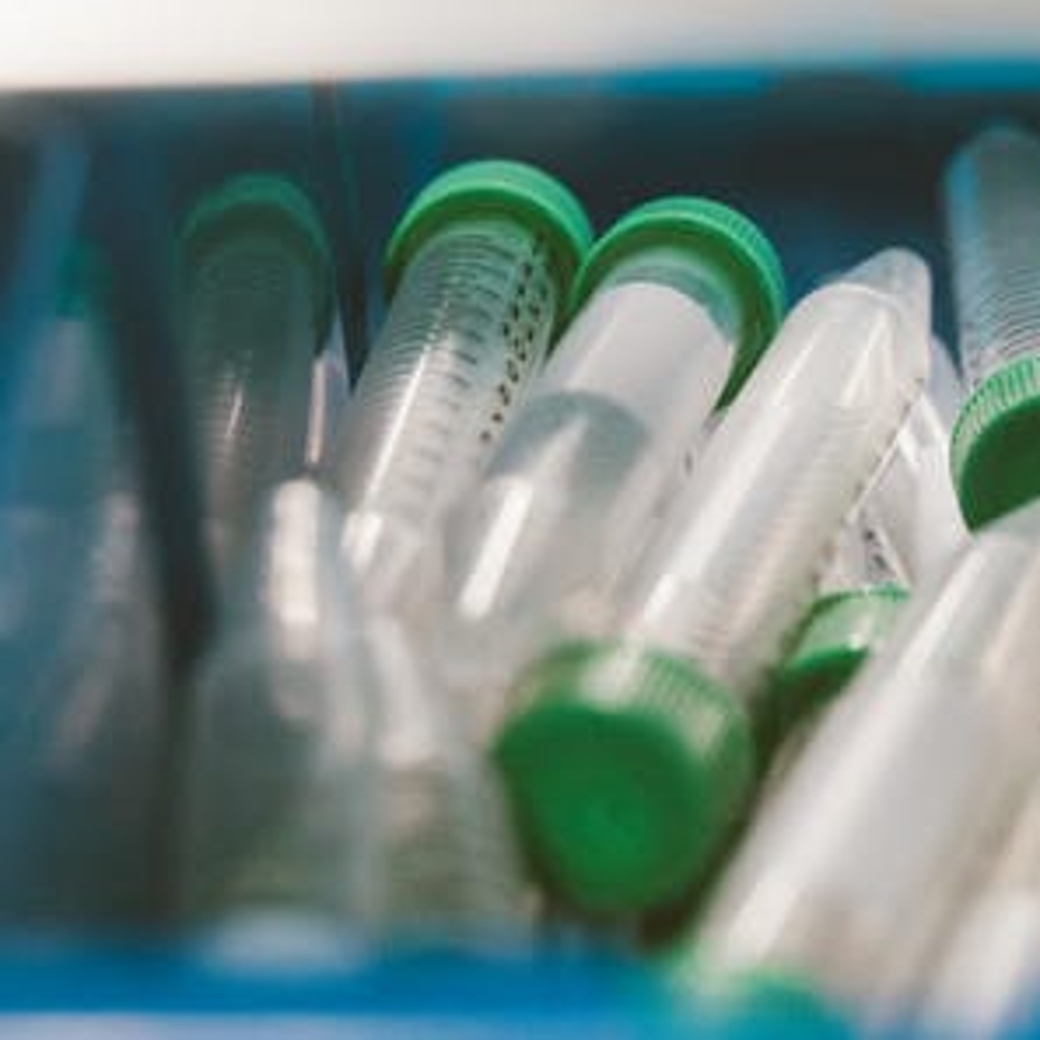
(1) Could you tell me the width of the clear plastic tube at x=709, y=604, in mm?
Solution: My estimate is 16 millimetres.
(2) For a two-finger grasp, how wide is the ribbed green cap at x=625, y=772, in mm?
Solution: I'd put it at 22 millimetres.
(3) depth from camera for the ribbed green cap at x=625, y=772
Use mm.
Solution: It's roughly 331 millimetres from the lens.
